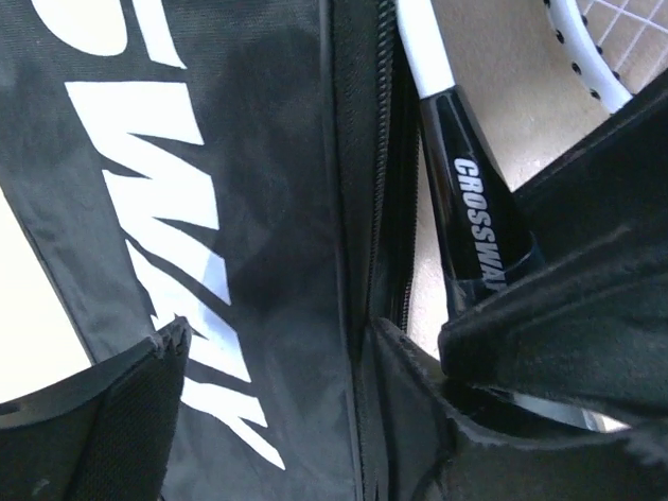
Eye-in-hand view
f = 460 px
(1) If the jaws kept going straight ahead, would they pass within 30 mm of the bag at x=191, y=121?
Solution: no
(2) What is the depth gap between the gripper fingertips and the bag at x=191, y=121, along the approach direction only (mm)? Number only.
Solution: 32
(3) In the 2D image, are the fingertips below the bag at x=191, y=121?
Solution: yes
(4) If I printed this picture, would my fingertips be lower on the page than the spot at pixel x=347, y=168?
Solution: yes
